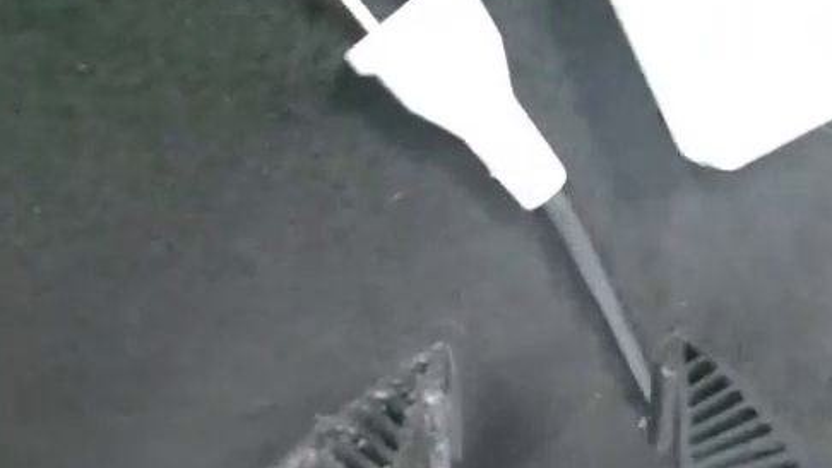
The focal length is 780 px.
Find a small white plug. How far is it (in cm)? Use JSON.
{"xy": [437, 55], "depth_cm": 12.4}
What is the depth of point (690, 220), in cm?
14.8
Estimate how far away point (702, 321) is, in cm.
15.5
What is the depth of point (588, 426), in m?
0.16
